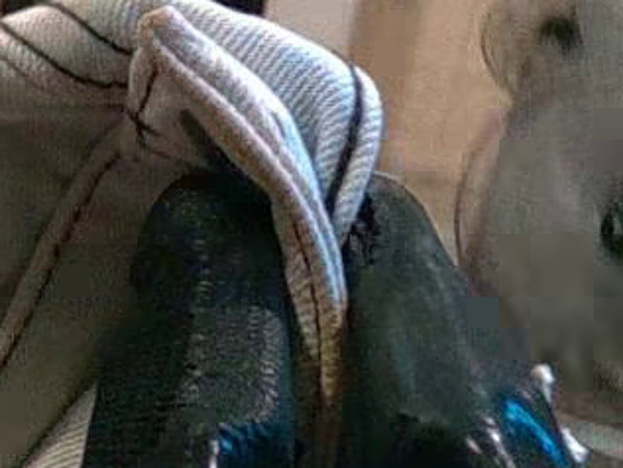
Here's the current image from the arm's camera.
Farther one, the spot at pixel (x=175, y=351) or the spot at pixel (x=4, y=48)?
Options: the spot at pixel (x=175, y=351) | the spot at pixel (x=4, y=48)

the spot at pixel (x=4, y=48)

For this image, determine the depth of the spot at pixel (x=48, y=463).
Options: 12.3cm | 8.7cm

8.7cm

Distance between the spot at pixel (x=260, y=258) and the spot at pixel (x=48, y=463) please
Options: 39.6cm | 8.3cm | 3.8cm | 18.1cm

3.8cm

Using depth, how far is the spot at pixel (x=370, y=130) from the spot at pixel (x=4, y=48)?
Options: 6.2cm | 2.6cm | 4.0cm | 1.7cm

4.0cm

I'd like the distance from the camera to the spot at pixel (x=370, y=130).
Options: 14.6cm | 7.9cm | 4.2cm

7.9cm

